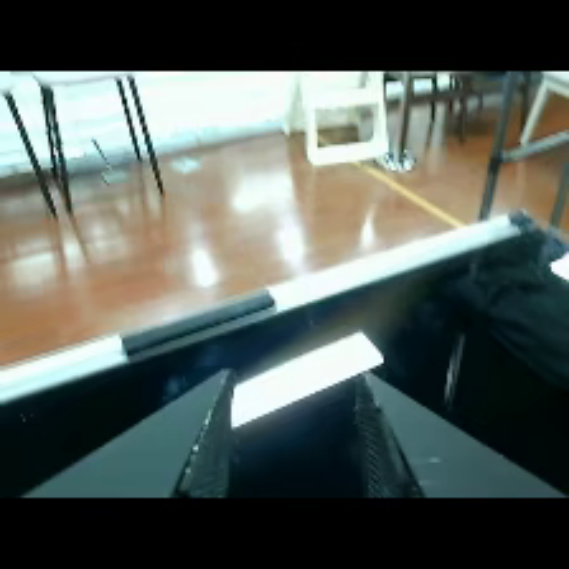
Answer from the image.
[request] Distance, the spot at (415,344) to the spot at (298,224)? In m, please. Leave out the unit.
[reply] 1.44
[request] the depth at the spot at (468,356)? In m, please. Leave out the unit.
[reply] 1.17
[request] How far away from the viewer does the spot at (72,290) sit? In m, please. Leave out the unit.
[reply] 2.21
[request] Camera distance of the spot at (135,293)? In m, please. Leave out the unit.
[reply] 2.19
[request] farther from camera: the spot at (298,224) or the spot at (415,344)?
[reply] spot at (298,224)
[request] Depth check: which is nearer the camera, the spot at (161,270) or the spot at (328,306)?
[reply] spot at (328,306)
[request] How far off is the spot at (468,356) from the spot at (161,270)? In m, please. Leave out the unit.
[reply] 1.42
